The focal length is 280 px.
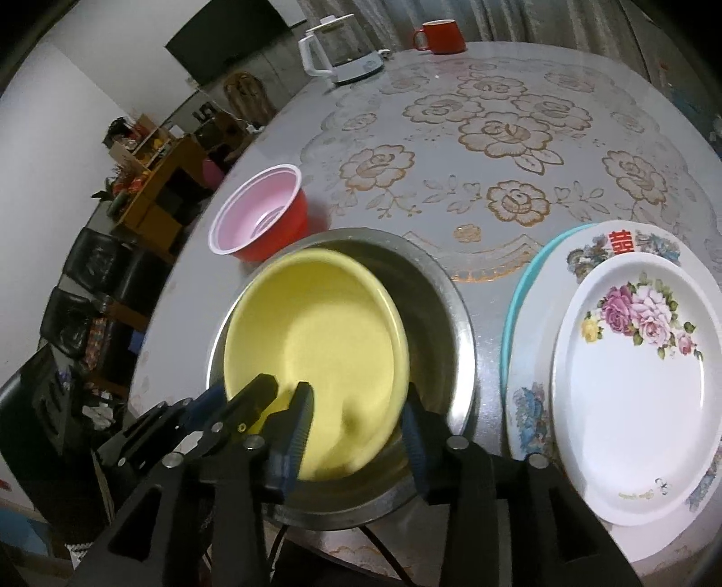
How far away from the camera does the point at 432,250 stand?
0.665 feet

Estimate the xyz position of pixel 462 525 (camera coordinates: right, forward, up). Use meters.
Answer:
(0.024, 0.045, -0.046)

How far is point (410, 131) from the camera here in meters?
0.283

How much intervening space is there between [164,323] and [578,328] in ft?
1.486

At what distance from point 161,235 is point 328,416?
2.763 metres

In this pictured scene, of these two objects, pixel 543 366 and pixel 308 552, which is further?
pixel 308 552

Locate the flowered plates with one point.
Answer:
(632,361)

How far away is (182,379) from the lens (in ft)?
0.884

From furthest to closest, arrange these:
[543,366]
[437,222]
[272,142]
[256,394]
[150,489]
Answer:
1. [272,142]
2. [437,222]
3. [256,394]
4. [543,366]
5. [150,489]

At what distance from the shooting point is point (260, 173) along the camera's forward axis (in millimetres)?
266

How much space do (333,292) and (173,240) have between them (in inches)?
110.42

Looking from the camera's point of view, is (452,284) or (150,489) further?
(452,284)

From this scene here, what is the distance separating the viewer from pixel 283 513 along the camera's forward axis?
0.113 meters

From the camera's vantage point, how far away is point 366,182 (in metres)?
0.269

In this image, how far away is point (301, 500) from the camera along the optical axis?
0.393 ft

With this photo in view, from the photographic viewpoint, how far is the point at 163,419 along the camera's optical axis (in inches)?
5.27

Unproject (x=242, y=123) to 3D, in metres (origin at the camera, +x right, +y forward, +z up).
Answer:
(-0.976, 1.837, 1.669)

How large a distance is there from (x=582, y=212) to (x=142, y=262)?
2.738m
